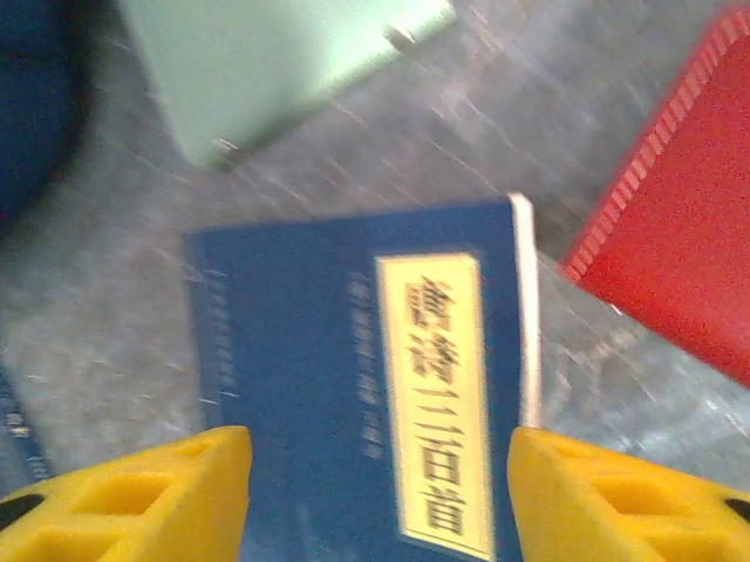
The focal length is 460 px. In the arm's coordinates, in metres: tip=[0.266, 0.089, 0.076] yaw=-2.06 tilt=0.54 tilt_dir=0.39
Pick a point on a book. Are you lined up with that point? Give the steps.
Book: pixel (660, 251)
Spot straight below the gripper: (446, 381)
Gap right in the picture ≈ 0.053 m
Gap up in the picture ≈ 0.039 m
Picture right, in the arm's axes = (cos(yaw), sin(yaw)) = (cos(-2.06), sin(-2.06)) = (-0.470, -0.883)
Picture up, in the arm's axes = (-sin(yaw), cos(yaw)) = (0.883, -0.470)
Move = gap right × picture right + gap up × picture up = 0.053 × (-0.470, -0.883) + 0.039 × (0.883, -0.470) = (0.010, -0.065) m
Target = tip + move = (0.266, 0.089) + (0.010, -0.065) = (0.276, 0.024) m
Length of the move = √(0.010² + (-0.065)²) = 0.066 m
Lined up (within 0.02 m)? 0.066 ≥ 0.02, so no
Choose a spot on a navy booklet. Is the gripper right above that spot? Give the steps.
Navy booklet: pixel (368, 342)
Spot straight below the gripper: (446, 381)
Gap right in the picture ≈ -0.026 m
Gap up in the picture ≈ 0.009 m
Picture right, in the arm's axes = (cos(yaw), sin(yaw)) = (cos(-2.06), sin(-2.06)) = (-0.470, -0.883)
Picture up, in the arm's axes = (-sin(yaw), cos(yaw)) = (0.883, -0.470)
Move = gap right × picture right + gap up × picture up = -0.026 × (-0.470, -0.883) + 0.009 × (0.883, -0.470) = (0.020, 0.019) m
Target = tip + move = (0.266, 0.089) + (0.020, 0.019) = (0.286, 0.108) m
Length of the move = √(0.020² + 0.019²) = 0.028 m
Lined up (within 0.02 m)? 0.028 ≥ 0.02, so no
